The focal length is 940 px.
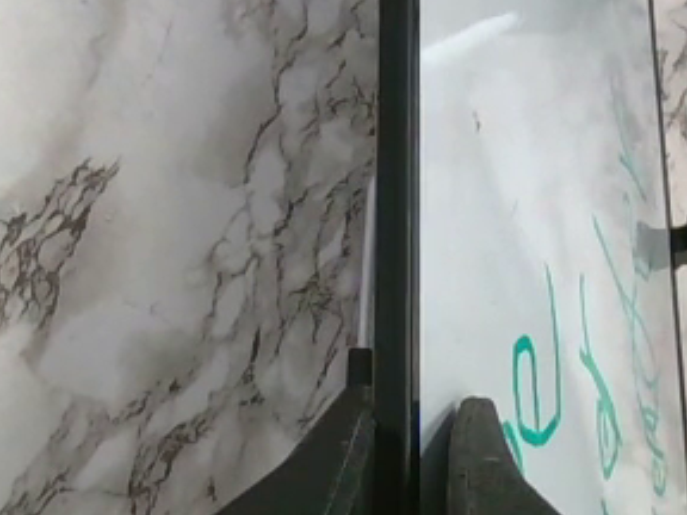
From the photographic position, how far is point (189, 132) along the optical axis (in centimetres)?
34.3

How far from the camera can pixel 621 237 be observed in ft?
0.989

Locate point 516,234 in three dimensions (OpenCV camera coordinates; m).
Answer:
(0.036, -0.005, 0.190)

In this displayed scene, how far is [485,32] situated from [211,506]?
0.186m

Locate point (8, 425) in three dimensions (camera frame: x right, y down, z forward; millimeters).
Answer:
(-99, 50, 286)

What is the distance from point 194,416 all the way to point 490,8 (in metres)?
0.176

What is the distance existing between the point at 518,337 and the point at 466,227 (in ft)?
0.101

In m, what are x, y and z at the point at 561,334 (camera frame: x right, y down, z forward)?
(0.051, 0.018, 0.213)

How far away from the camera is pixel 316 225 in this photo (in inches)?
14.02

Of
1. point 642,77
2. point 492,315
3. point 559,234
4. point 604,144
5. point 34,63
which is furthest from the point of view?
point 642,77

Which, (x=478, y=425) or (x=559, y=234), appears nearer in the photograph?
(x=478, y=425)

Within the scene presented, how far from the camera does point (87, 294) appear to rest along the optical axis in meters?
0.308

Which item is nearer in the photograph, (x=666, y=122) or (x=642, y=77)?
(x=642, y=77)

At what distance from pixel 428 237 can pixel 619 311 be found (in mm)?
151

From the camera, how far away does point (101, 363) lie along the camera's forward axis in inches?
11.97

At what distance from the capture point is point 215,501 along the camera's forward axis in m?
0.307

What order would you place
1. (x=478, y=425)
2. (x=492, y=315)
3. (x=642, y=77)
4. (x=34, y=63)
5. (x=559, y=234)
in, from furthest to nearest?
(x=642, y=77) > (x=34, y=63) > (x=559, y=234) > (x=492, y=315) > (x=478, y=425)

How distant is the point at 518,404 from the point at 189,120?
205 mm

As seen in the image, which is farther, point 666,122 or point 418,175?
point 666,122

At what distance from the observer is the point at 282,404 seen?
0.328 meters

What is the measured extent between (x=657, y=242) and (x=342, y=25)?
0.159 metres

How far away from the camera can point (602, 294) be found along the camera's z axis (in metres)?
0.260

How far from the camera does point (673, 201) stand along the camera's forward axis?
18.15 inches
